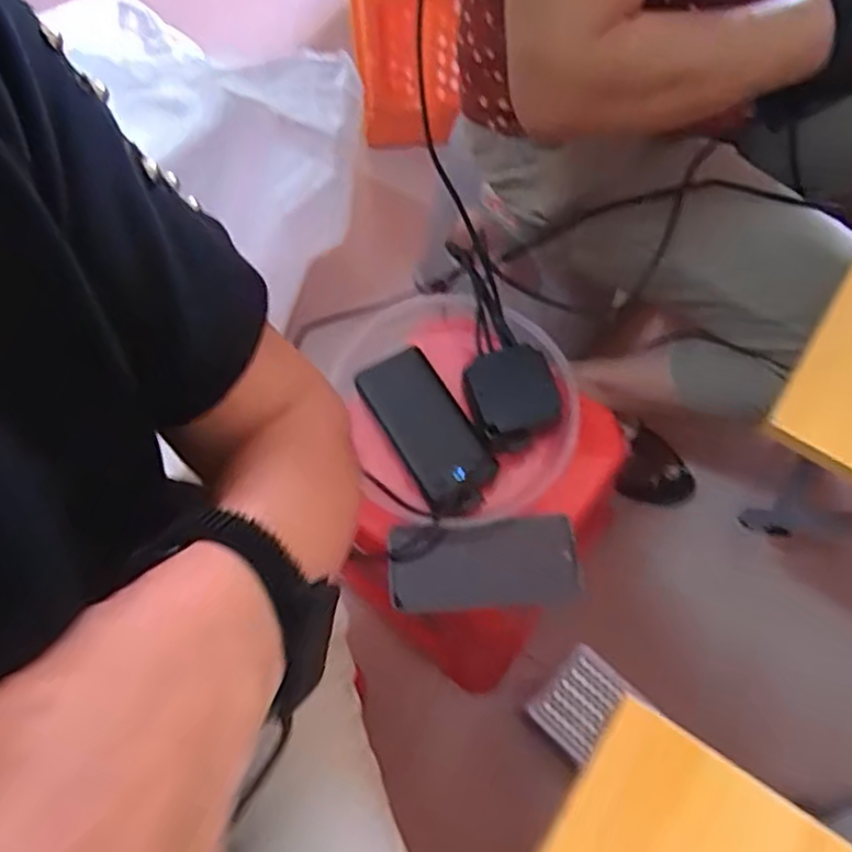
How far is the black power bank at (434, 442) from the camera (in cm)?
65.7
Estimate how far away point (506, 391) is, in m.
0.62
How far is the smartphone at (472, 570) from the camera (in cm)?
62.2
